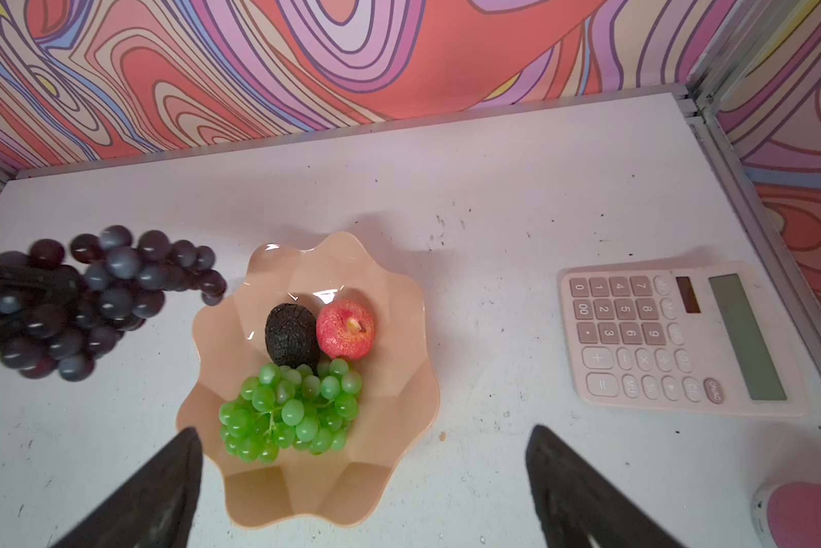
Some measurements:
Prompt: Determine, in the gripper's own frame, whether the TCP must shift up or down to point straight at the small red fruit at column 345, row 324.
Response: Down.

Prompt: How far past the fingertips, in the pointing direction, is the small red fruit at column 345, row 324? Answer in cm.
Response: 21.6 cm.

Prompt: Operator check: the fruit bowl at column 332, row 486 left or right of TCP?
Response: Left.

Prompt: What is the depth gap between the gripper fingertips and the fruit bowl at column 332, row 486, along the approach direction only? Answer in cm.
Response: 12.2 cm.

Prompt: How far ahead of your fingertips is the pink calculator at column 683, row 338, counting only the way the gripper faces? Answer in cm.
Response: 19.0 cm.

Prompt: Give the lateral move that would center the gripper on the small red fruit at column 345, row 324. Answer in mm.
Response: 21 mm left.

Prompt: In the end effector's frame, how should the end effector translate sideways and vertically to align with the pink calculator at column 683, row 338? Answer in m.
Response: 0.293 m right, 0.122 m down.

